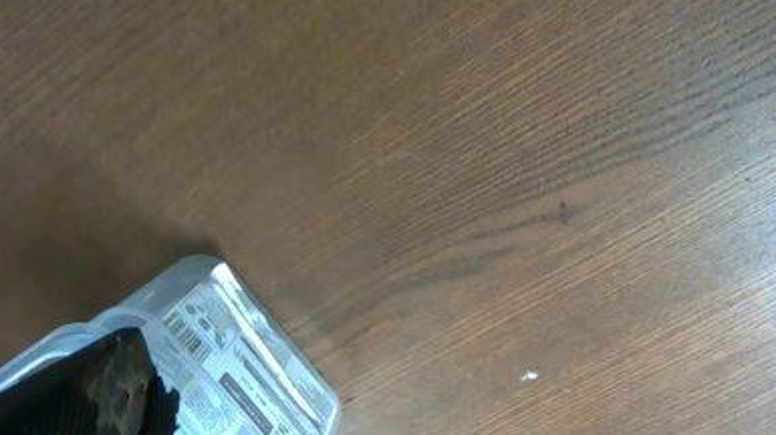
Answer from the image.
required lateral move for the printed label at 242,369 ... left
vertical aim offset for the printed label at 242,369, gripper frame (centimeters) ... 13.4 down
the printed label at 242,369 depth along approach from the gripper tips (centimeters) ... 13.3
